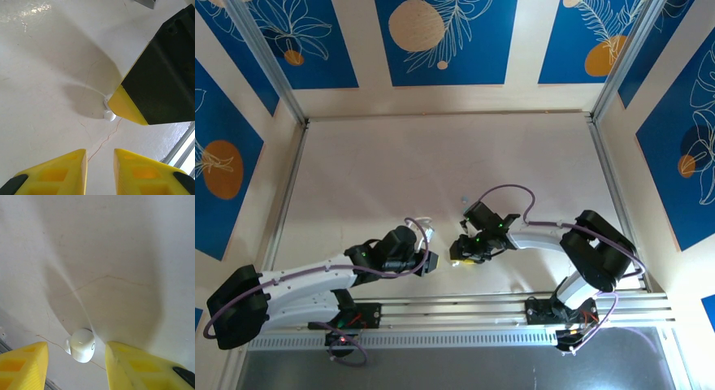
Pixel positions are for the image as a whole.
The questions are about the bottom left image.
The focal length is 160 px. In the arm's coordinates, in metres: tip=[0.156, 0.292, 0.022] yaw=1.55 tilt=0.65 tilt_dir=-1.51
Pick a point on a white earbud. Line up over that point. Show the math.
White earbud: at (82, 346)
Going straight down, the gripper lands at: (77, 349)
Error right in the image: about 0.002 m
Error up in the image: about 0.003 m
Image right, in the arm's axes = (cos(yaw), sin(yaw)) = (cos(1.55), sin(1.55)) = (0.021, 1.000)
Image up, in the arm's axes = (-sin(yaw), cos(yaw)) = (-1.000, 0.021)
Move = error right * image right + error up * image up = 0.002 * (0.021, 1.000) + 0.003 * (-1.000, 0.021) = (-0.003, 0.002) m
Goal = tip + move = (0.156, 0.292) + (-0.003, 0.002) = (0.153, 0.294) m
Distance to move = sqrt((-0.003)^2 + 0.002^2) = 0.004 m
Lined up already (within 0.02 m)? 0.004 < 0.02, so yes
